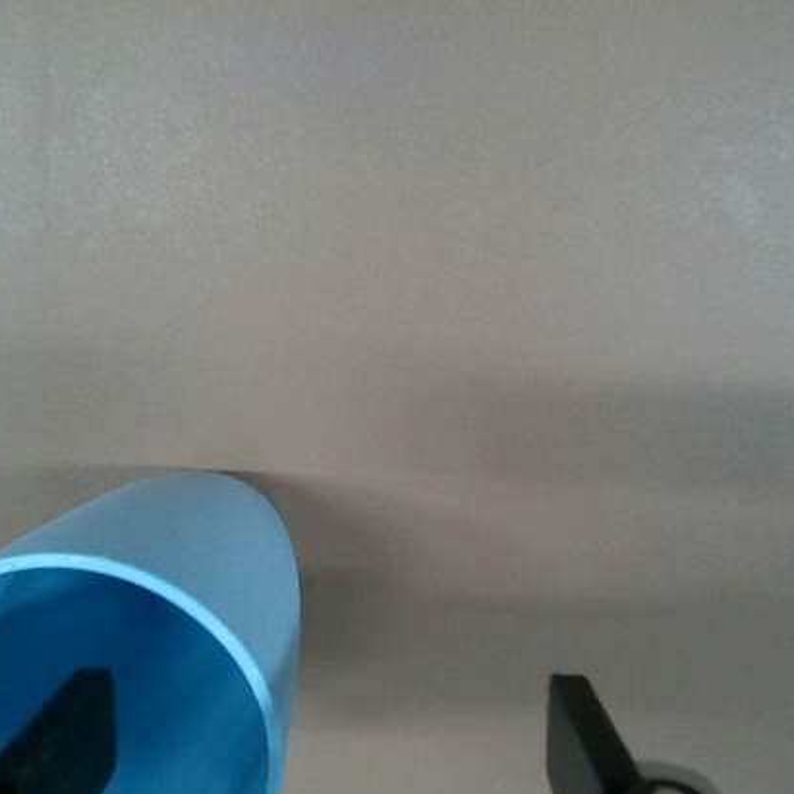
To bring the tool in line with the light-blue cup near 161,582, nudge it left.
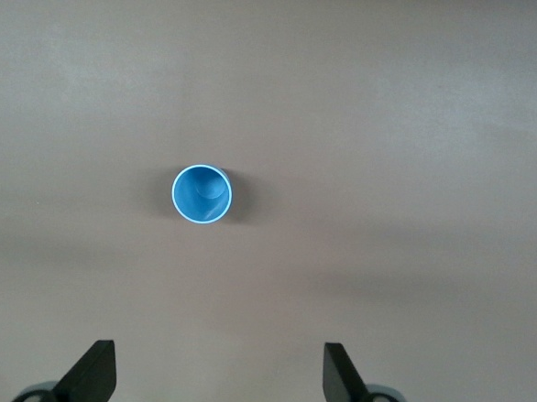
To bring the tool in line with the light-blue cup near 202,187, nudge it left.
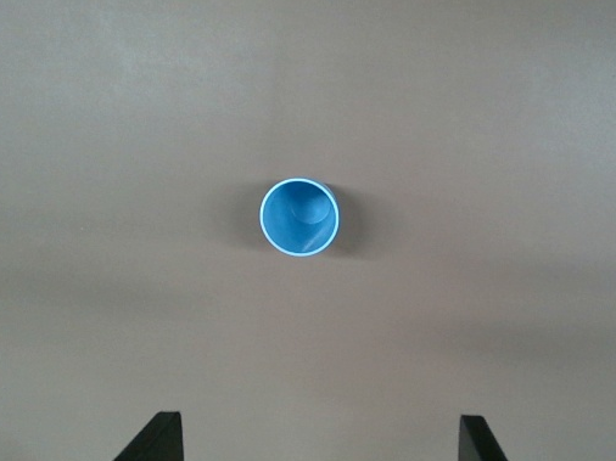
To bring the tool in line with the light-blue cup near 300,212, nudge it left.
